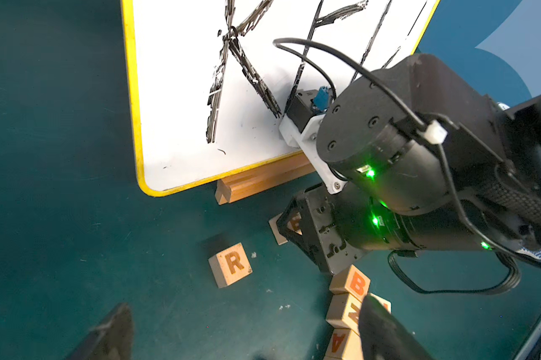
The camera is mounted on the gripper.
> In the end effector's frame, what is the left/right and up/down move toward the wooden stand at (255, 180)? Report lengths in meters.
right by 0.012, down by 0.079
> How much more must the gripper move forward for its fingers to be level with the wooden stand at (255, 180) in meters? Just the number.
0.177
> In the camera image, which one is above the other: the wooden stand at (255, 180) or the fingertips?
the wooden stand at (255, 180)
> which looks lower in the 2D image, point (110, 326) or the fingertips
point (110, 326)
